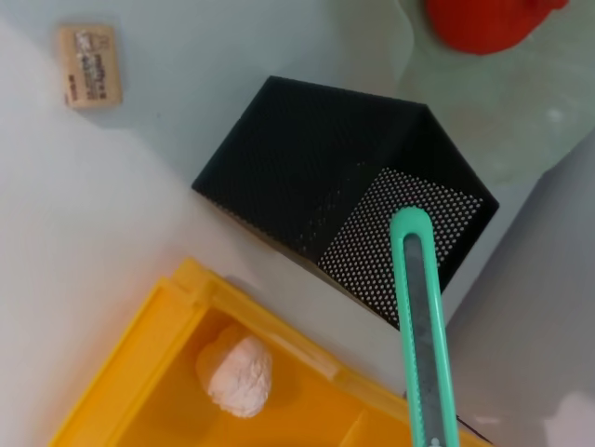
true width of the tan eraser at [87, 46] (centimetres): 2.1
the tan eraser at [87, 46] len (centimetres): 3.2
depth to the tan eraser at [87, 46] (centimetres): 22.7
